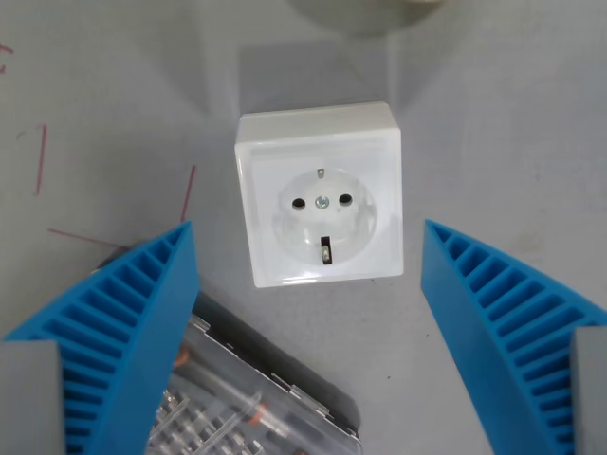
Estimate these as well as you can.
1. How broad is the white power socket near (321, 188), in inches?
2.3
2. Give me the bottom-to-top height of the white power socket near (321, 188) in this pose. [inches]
1.9
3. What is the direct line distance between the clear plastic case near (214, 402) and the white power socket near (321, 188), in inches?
5.3
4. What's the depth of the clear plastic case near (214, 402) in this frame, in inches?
11.5
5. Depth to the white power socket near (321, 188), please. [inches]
8.9
